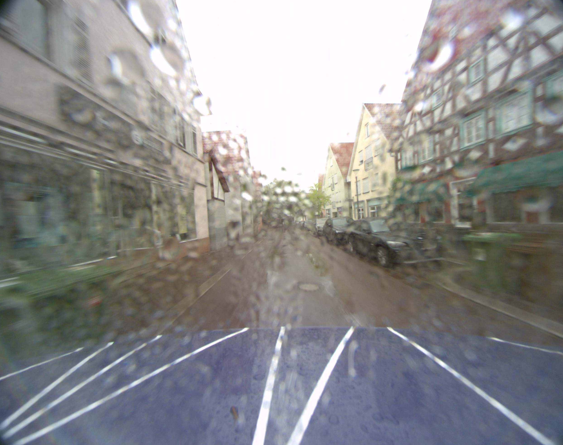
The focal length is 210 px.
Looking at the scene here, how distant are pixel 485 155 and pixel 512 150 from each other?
37.7 inches

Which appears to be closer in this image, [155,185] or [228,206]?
[155,185]

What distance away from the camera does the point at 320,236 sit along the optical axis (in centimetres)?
1825

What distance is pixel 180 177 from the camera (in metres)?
8.51

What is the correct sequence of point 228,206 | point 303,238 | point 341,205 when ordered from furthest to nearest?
point 341,205, point 228,206, point 303,238

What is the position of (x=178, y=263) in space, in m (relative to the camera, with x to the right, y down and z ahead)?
(-3.91, 1.55, 7.89)

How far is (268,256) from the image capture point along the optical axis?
9.77m

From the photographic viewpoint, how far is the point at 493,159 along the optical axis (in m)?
8.23

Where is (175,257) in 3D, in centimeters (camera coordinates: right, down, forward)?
(-392, 131, 771)

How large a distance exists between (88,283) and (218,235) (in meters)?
9.69

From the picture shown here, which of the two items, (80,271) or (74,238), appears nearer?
(80,271)

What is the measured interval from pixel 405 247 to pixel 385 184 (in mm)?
12831

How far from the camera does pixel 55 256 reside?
473cm

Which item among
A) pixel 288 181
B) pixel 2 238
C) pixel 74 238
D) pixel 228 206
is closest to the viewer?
pixel 2 238

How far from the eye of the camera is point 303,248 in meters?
11.7

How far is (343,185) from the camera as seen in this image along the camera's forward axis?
27.4 m

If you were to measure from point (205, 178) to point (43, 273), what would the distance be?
25.9 ft

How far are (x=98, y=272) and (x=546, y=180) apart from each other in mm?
12435

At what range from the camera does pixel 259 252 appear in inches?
441

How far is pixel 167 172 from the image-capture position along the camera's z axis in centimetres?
768

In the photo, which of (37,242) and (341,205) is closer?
(37,242)

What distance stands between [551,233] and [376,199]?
466 inches

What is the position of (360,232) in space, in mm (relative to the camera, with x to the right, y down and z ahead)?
(3086, 401, 7972)
